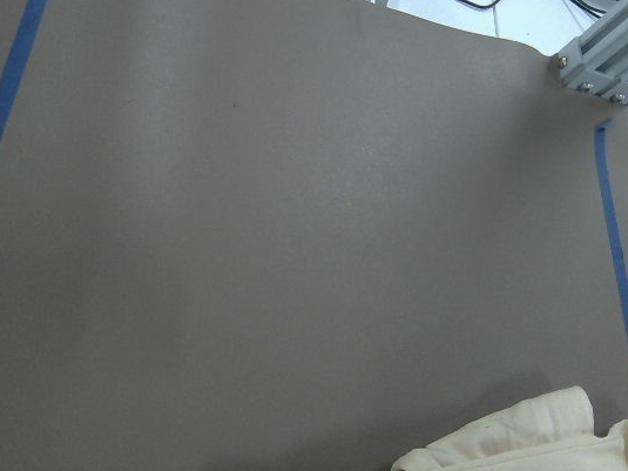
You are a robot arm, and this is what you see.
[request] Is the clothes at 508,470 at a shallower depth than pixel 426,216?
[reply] Yep.
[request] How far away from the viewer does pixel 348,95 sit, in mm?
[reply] Approx. 359 mm.
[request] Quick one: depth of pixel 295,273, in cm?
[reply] Approx. 29.9 cm.
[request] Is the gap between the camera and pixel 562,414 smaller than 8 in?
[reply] Nope.
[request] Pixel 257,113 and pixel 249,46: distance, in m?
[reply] Approx. 0.050 m.
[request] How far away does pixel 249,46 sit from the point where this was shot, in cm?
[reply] Approx. 34.6 cm.
